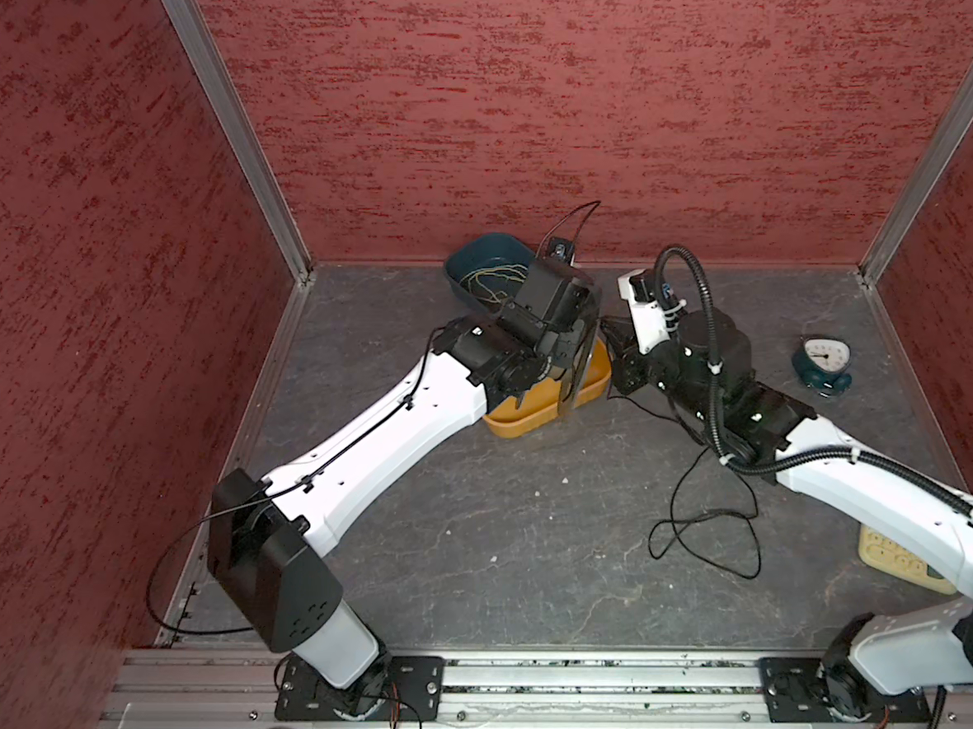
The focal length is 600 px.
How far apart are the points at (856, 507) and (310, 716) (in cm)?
68.8
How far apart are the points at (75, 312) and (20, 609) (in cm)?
32.1
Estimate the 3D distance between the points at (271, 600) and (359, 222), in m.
0.90
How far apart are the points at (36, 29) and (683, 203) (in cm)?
94.6
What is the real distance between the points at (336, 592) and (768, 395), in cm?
43.9
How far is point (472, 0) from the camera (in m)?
0.85
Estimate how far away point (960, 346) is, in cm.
100.4
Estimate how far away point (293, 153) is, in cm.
107.5
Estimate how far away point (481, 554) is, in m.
0.87
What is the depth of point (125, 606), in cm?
78.7
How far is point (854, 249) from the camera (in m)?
1.24
